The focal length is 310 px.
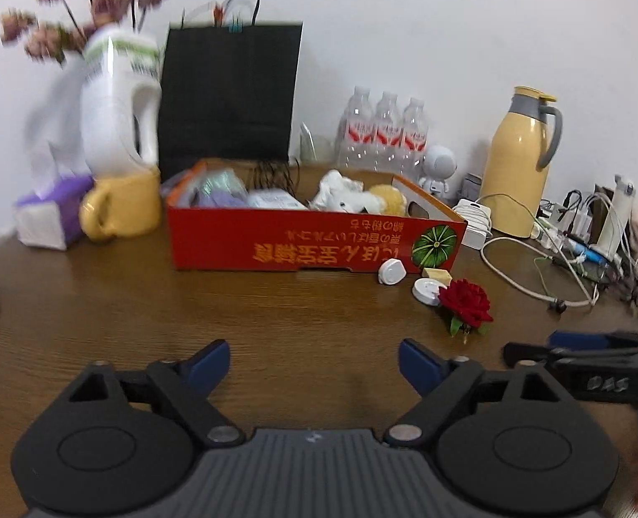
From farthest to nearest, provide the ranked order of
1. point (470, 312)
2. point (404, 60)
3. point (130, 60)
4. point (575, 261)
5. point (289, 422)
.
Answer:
point (404, 60)
point (575, 261)
point (130, 60)
point (470, 312)
point (289, 422)

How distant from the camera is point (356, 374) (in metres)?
0.213

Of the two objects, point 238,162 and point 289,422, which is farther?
point 238,162

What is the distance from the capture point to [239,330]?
0.239 metres

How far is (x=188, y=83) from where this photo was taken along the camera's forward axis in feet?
1.499

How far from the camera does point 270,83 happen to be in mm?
477

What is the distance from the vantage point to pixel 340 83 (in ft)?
1.932

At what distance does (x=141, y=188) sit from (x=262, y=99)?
270 millimetres

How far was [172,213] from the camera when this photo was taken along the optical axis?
0.267 meters

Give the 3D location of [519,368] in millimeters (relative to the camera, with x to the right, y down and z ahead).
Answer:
(67, 36, 84)

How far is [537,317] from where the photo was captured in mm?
303

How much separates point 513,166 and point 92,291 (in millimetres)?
688

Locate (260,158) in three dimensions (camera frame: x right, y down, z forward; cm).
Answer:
(-10.6, -18.2, 53.8)

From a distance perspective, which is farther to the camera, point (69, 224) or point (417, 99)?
point (417, 99)

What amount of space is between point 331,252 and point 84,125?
350 mm

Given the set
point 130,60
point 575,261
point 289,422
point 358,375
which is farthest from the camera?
point 575,261

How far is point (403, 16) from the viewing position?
1.694 ft

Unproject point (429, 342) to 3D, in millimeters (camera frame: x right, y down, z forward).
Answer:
(96, 72, 252)

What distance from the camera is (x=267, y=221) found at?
0.288 meters

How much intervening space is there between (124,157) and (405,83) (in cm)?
58.1

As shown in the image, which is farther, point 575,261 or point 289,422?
point 575,261

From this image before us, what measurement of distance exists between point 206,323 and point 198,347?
0.090 feet

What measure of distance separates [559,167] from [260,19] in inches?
36.31
